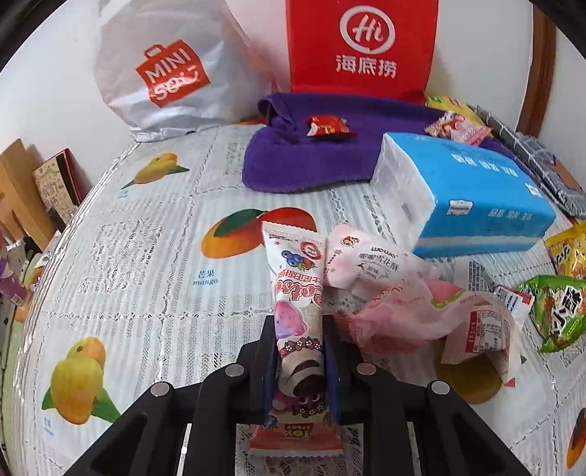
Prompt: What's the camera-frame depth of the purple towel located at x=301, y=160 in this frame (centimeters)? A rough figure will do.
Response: Maybe 19 cm.

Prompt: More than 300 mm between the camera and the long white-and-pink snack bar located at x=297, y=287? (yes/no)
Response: no

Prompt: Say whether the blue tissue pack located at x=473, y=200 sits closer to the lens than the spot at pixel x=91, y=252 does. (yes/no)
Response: yes

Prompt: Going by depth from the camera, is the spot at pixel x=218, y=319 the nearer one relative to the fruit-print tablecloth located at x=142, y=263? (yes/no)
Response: yes

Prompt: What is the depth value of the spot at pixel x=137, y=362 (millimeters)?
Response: About 107 mm from the camera.

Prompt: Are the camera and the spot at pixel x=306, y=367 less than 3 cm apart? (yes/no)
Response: no

